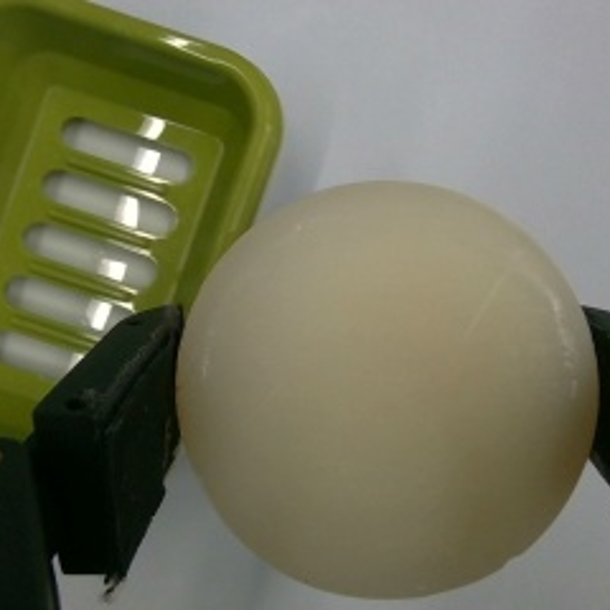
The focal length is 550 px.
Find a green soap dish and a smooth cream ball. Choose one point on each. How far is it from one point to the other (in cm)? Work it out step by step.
Green soap dish: pixel (80, 179), depth ~ 17.2 cm
Smooth cream ball: pixel (390, 367), depth ~ 7.5 cm
Gap in the image plane ~ 9.9 cm
Depth gap = 17.2 - 7.5 = 9.7 cm
Total distance = sqrt(gap in the image plane**2 + depth gap**2) = sqrt(9.9**2 + 9.7**2) = 13.9 cm
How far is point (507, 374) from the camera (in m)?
0.075
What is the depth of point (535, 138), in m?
0.187
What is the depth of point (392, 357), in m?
0.075
